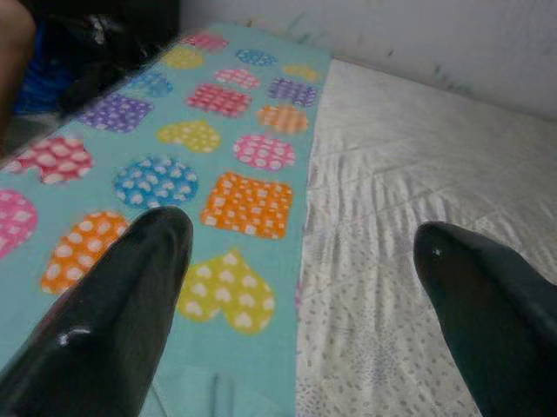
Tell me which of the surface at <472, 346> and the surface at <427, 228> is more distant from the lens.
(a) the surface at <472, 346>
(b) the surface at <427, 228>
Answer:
b
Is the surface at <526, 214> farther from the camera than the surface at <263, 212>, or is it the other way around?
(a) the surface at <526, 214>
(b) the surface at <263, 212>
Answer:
a
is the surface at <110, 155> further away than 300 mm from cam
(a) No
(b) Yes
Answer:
b
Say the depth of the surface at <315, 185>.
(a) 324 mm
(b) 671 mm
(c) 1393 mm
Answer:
b
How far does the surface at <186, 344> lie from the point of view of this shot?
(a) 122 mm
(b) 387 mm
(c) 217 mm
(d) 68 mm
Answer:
b
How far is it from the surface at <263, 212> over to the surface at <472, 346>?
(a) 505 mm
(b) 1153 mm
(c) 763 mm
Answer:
a
